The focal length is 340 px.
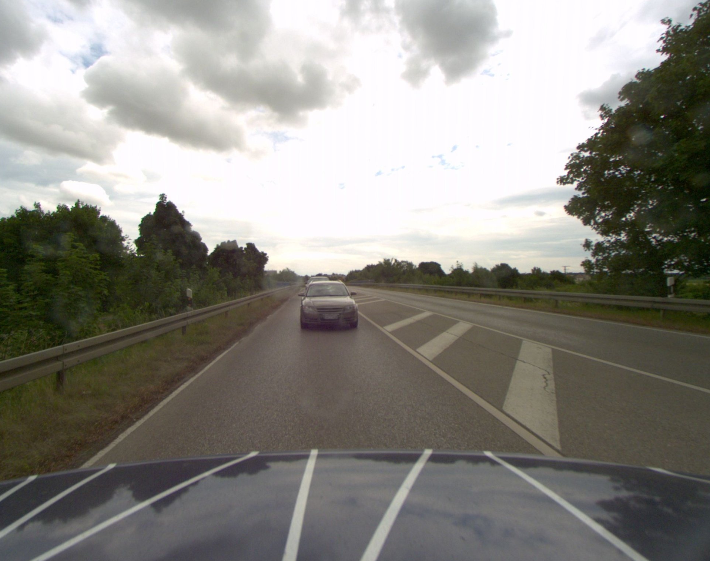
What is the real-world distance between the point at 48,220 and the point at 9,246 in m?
3.50

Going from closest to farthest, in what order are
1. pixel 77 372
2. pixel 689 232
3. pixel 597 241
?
pixel 77 372, pixel 689 232, pixel 597 241

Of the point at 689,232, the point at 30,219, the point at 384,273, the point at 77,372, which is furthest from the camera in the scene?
the point at 384,273

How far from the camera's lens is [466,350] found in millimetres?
7751

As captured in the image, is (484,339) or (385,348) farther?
(484,339)

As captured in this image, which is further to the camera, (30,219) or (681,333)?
(30,219)

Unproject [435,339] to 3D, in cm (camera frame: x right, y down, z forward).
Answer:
(196, 151, 885)

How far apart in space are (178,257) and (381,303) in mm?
15874

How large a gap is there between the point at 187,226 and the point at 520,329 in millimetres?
20865

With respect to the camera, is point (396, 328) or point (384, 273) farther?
point (384, 273)

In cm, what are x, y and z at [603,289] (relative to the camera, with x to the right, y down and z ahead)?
(951, 37, 1444)

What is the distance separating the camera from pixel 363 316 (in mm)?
14196

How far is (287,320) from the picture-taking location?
1292 centimetres

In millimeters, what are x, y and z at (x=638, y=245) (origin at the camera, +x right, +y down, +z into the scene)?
(10117, -1274, 13617)

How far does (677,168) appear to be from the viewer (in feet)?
32.6

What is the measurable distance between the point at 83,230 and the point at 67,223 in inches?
48.5

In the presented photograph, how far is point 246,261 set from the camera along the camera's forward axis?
4403cm

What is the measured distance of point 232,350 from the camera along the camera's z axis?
762cm

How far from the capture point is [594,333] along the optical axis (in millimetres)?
9656

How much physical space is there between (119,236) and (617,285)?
31699mm

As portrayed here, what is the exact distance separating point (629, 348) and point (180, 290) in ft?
43.9

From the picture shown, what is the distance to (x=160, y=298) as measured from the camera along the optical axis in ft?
35.9

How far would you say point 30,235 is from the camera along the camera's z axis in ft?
69.2
